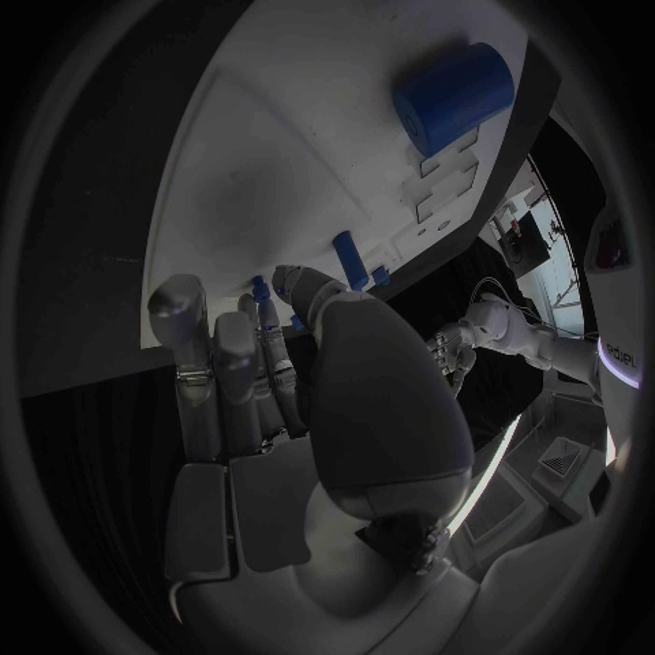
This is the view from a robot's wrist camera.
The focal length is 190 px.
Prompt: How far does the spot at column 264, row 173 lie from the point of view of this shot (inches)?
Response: Approximately 2.6 in.

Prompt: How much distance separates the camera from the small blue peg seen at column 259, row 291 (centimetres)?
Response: I'd say 13.4 cm.

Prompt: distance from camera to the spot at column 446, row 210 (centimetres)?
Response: Close to 18.8 cm.

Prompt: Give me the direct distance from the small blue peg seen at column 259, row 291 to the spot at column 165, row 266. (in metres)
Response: Approximately 0.069 m.

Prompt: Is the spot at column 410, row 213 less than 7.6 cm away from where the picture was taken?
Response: no

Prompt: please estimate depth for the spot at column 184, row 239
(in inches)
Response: I'd say 2.7 in.

